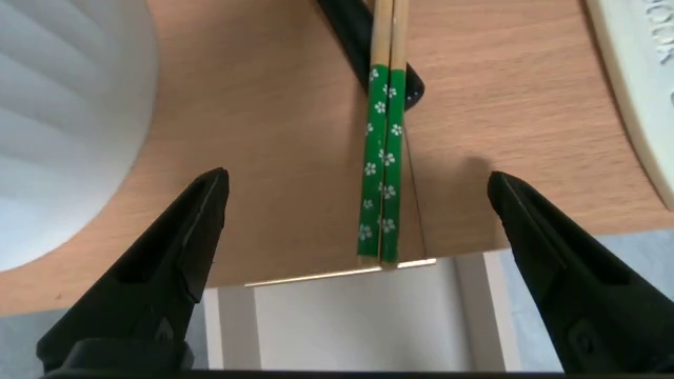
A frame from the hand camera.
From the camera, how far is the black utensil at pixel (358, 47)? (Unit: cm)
16.2 cm
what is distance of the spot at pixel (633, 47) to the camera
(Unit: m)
0.143 m
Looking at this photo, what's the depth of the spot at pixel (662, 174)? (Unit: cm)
13.2 cm
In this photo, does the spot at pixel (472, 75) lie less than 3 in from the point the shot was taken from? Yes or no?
no
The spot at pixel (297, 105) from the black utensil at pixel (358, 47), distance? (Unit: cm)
3.9 cm
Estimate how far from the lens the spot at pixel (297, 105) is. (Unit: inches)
6.5 in
